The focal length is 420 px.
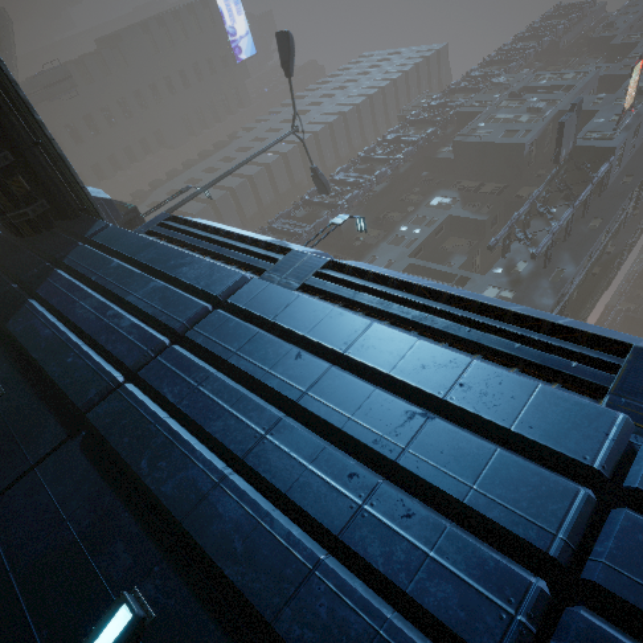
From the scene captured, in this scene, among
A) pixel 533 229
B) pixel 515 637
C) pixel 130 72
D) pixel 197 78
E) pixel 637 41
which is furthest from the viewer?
pixel 197 78

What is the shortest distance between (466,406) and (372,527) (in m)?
1.66

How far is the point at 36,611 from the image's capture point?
4.25 m

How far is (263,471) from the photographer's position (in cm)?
461

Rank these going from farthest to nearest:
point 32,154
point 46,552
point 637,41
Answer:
point 637,41 → point 32,154 → point 46,552

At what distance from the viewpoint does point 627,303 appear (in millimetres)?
55208

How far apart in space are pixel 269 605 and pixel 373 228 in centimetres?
3416

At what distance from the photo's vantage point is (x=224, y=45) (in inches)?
3038

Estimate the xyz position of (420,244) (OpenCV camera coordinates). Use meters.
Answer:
(7.40, -5.72, 32.53)

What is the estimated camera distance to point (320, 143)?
58.3m

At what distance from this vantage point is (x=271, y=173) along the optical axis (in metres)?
54.2

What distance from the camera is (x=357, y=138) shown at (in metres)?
63.2

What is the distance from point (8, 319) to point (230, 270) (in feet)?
16.7

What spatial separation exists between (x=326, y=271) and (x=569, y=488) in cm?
538

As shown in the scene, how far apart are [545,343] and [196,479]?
185 inches

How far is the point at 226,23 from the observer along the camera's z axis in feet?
250

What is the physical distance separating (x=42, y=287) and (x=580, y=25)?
70796mm

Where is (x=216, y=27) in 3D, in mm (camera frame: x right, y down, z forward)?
(-17891, -49582, 75144)

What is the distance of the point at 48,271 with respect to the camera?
10196 mm

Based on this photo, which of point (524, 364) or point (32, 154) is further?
point (32, 154)

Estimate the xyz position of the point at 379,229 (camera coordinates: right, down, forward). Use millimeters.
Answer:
(4705, -7438, 35498)

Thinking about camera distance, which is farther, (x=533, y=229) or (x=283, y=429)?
(x=533, y=229)

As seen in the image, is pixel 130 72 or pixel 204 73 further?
pixel 204 73
